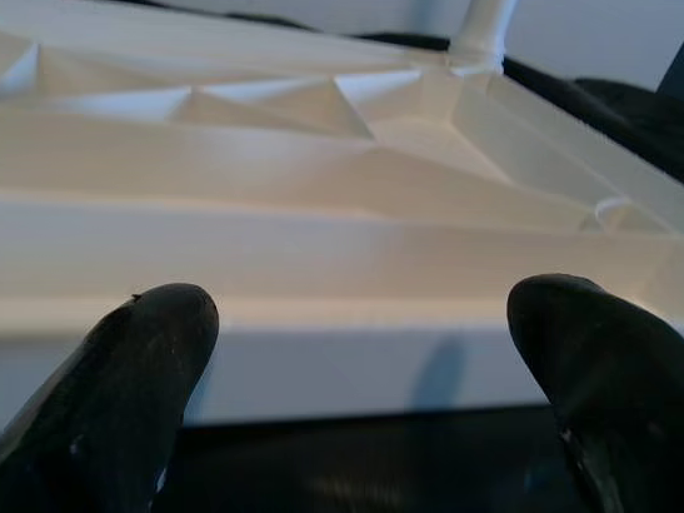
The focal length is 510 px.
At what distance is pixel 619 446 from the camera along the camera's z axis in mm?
70

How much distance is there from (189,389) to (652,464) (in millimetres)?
72

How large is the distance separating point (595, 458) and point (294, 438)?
82mm

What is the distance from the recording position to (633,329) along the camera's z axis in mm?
76

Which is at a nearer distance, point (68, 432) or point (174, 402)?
point (68, 432)

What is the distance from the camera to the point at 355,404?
14.4cm

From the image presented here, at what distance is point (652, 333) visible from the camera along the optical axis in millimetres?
74

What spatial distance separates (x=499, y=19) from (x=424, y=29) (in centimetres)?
25.7

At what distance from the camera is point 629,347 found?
0.073m

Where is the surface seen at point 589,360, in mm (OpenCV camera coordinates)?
(38, 16, 79)

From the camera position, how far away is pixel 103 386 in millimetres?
65

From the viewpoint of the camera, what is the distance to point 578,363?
0.082 metres

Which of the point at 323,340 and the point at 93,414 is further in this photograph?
the point at 323,340

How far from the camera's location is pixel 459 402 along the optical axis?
15.3 cm

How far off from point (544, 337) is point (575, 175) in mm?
189

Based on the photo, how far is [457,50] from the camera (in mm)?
401

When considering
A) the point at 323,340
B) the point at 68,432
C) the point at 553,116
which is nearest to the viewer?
the point at 68,432

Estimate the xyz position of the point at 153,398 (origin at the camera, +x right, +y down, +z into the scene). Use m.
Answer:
(-0.028, 0.021, 0.074)

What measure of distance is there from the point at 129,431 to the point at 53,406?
0.035 feet

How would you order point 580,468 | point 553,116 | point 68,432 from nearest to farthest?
1. point 68,432
2. point 580,468
3. point 553,116

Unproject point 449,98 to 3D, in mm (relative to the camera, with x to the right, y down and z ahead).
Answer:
(79, -117, 375)

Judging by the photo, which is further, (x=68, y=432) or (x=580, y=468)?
(x=580, y=468)
